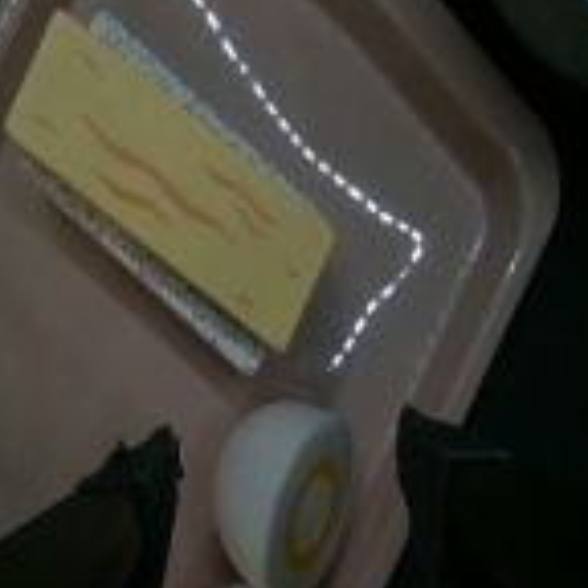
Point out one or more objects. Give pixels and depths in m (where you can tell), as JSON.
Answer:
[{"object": "yellow slice", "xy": [157, 165], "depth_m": 0.142}, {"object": "halved egg", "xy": [287, 496]}]

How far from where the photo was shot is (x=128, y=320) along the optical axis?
0.170 meters

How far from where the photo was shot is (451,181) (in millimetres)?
182

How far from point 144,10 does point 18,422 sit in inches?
3.53

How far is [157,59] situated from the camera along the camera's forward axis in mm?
175

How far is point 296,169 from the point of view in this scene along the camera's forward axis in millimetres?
178

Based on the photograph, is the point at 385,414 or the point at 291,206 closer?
the point at 291,206

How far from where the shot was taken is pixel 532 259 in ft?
0.581

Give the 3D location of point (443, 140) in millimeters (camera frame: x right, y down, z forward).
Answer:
(41, -31, 182)

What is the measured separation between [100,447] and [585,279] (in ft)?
0.455

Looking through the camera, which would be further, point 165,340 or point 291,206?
point 165,340

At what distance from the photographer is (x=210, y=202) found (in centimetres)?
14.3

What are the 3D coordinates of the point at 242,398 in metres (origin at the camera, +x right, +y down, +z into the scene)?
(-0.014, 0.021, 0.172)

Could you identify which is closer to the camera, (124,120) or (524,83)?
(124,120)

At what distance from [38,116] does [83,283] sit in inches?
1.57

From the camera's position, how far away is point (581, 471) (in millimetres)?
181

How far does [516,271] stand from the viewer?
0.176m
